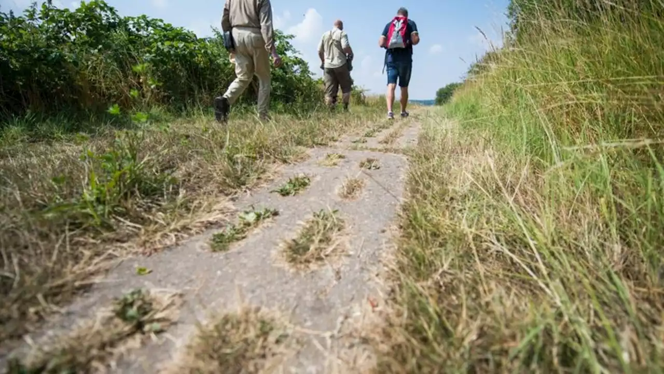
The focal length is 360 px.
The true length of the beige cargo trousers at (250,67), not its pixel size, is 4 ft.
Measured from the camera, the beige cargo trousers at (250,67) is 15 ft away.
